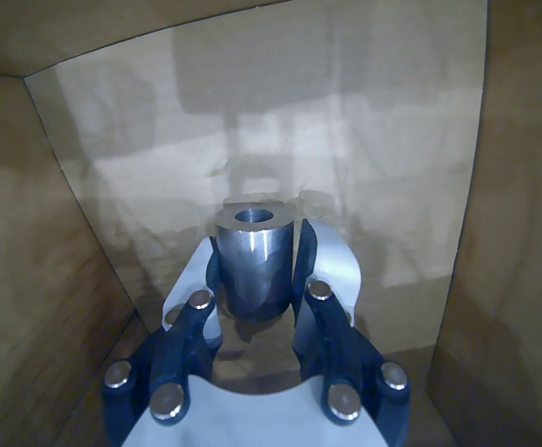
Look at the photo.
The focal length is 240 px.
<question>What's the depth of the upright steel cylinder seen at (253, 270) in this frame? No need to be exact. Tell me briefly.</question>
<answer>I'd estimate 0.10 meters.</answer>
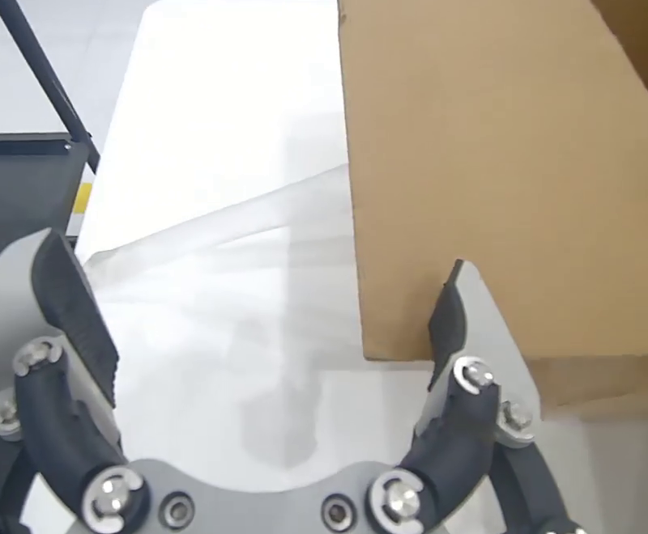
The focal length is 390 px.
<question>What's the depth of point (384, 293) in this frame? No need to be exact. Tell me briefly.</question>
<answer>I'd estimate 0.14 meters.</answer>
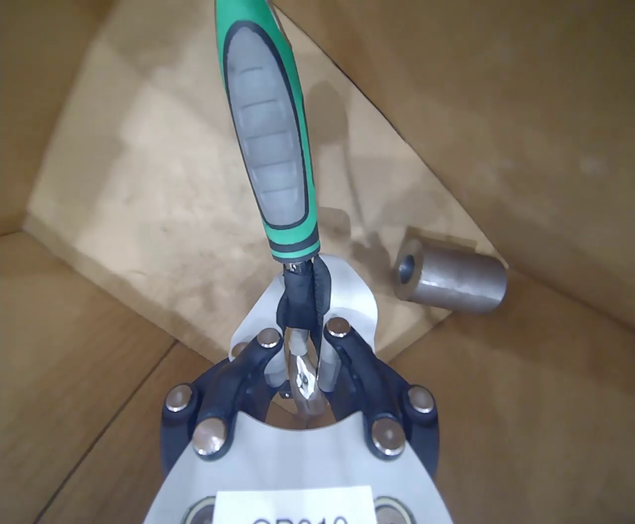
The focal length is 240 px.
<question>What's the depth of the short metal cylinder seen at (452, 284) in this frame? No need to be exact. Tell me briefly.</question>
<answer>I'd estimate 0.13 meters.</answer>
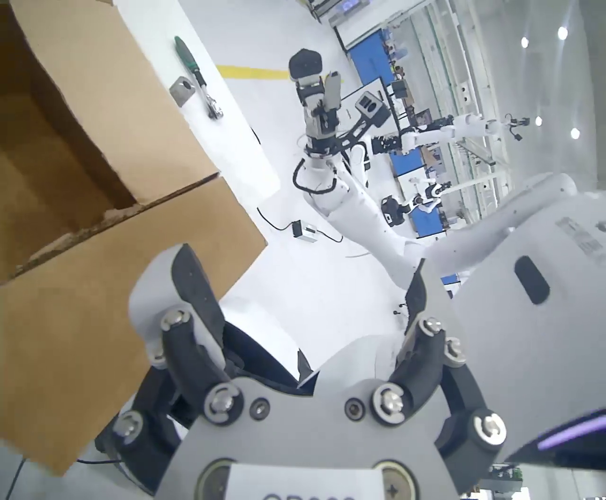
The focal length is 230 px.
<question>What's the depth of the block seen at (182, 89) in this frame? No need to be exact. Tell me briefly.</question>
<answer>I'd estimate 0.44 meters.</answer>
